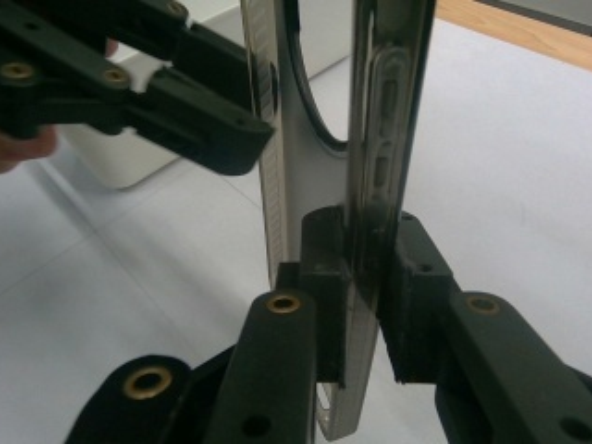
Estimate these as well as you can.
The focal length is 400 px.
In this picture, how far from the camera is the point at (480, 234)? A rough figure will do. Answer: About 25 cm
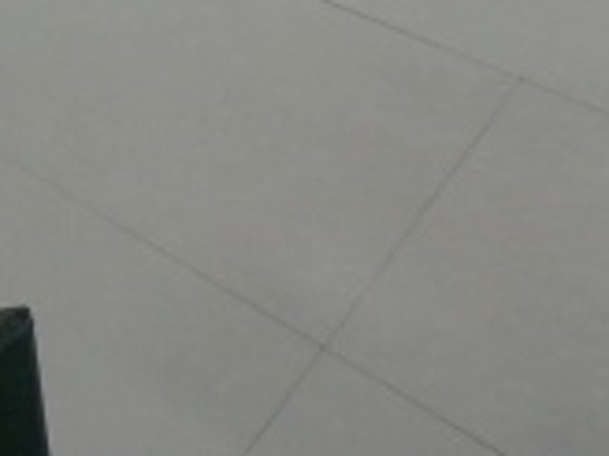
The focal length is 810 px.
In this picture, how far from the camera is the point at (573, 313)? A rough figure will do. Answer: About 18 cm
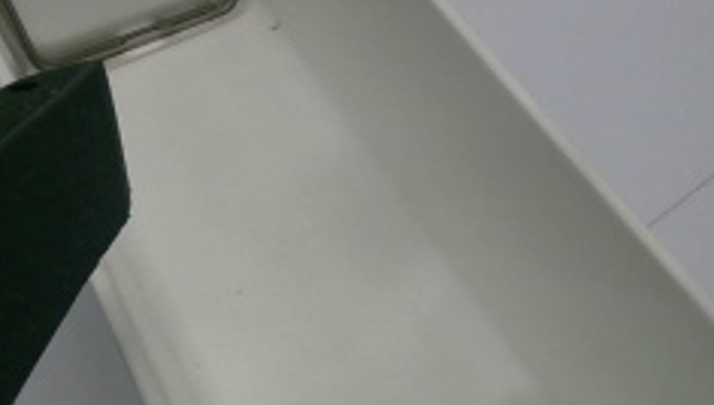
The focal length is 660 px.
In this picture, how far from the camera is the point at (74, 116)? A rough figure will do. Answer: About 8 cm
